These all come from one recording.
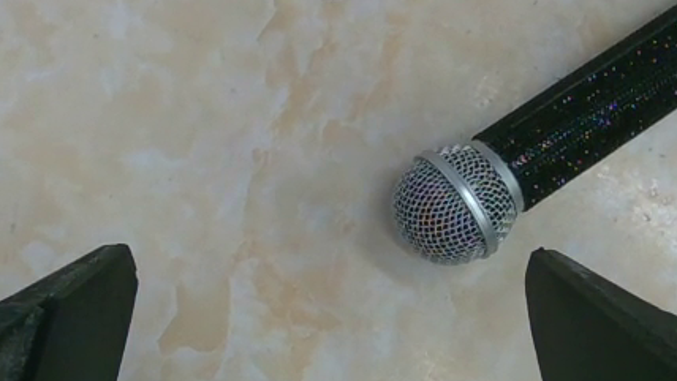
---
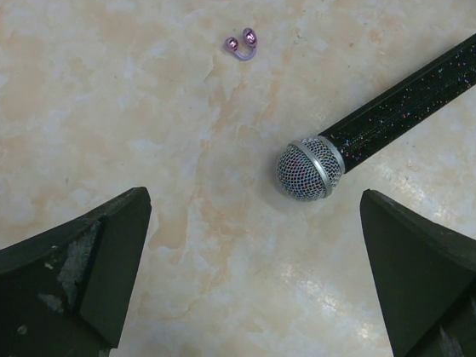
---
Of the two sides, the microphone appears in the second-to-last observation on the right.
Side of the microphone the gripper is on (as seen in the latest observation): left
